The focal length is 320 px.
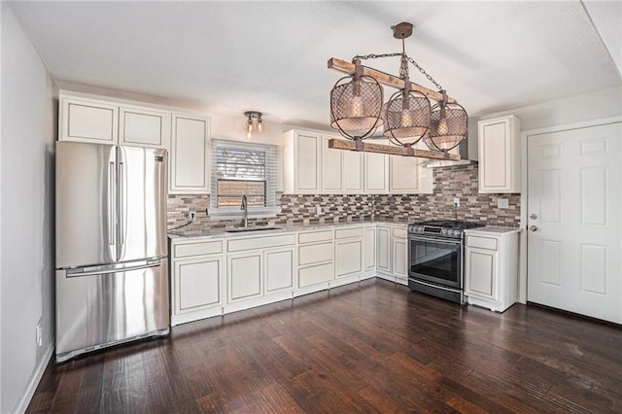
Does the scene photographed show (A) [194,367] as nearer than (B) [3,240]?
No

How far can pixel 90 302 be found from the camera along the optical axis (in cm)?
263

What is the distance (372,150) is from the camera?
213cm

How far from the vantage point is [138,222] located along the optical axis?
2.79 metres

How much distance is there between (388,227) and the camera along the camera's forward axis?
15.7ft

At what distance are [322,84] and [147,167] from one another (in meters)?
1.81

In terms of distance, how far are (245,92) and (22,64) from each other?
1742mm

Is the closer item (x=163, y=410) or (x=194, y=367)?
(x=163, y=410)

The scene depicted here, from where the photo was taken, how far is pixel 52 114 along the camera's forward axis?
9.24ft

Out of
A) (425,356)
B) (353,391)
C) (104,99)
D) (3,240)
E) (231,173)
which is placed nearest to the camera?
(3,240)

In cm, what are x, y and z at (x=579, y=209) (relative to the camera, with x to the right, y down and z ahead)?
(292, 3, 342)

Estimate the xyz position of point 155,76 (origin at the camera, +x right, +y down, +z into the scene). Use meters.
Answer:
(-1.41, -1.19, 2.86)

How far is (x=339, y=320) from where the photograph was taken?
3.32 m

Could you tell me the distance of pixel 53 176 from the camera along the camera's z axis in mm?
2754

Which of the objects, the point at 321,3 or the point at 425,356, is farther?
the point at 425,356

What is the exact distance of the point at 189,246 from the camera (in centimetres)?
323

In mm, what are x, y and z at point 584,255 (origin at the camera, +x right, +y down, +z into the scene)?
(2959, 520, 3408)

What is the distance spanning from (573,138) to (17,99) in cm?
491

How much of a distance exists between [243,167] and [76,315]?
236cm

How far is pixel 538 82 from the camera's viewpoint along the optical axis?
3002 millimetres

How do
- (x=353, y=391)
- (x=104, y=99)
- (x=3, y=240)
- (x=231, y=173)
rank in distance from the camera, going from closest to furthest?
(x=3, y=240) → (x=353, y=391) → (x=104, y=99) → (x=231, y=173)

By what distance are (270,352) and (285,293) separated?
52.2 inches

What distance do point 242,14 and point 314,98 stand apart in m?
1.67
